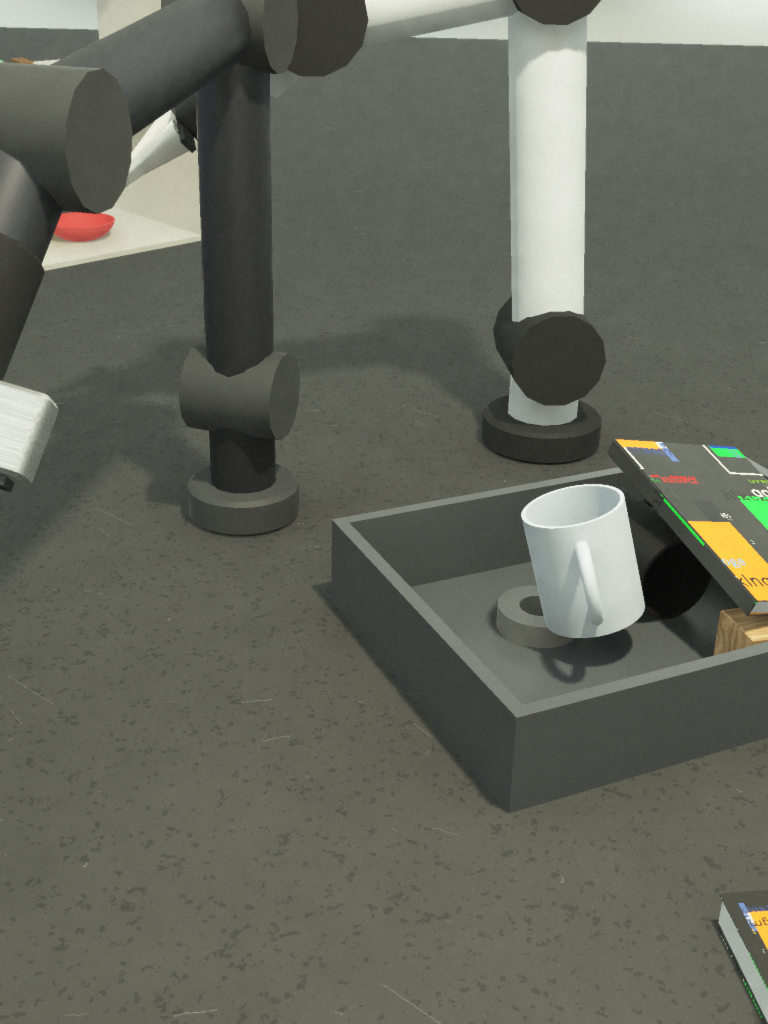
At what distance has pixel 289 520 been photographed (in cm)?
119.3

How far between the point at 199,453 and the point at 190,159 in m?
0.920

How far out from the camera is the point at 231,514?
1.162m

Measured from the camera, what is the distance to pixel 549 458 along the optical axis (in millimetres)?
1330

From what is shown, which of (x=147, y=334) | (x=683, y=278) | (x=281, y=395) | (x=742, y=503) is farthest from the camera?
(x=683, y=278)

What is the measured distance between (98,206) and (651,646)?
546mm

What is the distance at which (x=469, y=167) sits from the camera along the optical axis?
2.741 m

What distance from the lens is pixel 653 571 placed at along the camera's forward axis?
1.103 metres

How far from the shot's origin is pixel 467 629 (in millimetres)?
1032

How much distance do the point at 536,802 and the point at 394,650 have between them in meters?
0.179

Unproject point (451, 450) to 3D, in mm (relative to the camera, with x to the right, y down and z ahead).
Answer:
(72, -65, 1366)

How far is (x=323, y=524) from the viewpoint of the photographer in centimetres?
120.2

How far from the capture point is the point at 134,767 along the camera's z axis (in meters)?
0.868

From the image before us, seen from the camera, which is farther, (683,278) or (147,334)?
(683,278)

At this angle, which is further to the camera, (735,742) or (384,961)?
(735,742)

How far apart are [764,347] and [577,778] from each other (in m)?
1.009

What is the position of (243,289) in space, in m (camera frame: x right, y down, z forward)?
(-0.120, -0.190, 1.094)
